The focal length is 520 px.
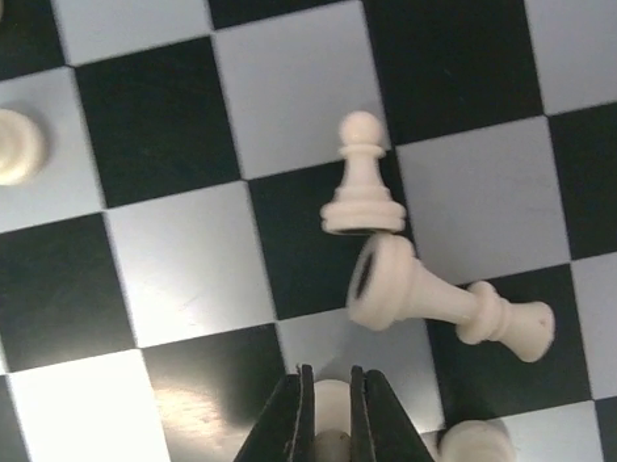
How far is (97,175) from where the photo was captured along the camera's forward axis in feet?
0.36

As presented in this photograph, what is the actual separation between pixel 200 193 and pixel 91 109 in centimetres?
2.9

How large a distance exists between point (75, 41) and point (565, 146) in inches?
4.15

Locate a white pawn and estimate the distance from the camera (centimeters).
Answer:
(330, 454), 9.3 centimeters

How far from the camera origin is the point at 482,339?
10.1cm

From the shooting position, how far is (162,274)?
0.11 metres

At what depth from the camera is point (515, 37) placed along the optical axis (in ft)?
0.34

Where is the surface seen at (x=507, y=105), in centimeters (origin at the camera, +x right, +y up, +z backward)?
(4.1, 2.6, -10.5)

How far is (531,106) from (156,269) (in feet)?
0.28

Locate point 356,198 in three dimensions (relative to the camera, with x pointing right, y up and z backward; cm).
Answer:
(0.9, 0.6, -9.8)

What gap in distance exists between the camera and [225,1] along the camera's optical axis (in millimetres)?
106

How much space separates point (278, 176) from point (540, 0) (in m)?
0.07

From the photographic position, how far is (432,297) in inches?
3.84

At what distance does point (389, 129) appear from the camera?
10.7 cm

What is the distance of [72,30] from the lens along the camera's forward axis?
10.8 cm

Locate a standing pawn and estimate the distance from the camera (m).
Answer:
[361,180], 0.099 m
